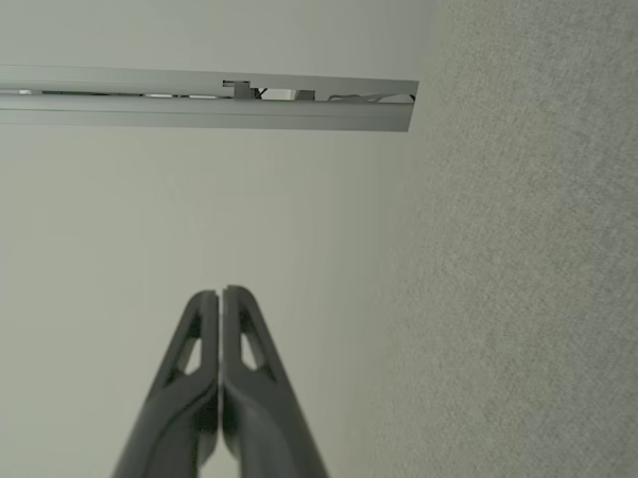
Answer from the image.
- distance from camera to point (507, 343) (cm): 26.0
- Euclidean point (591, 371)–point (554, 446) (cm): 3.9
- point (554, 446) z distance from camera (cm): 22.4
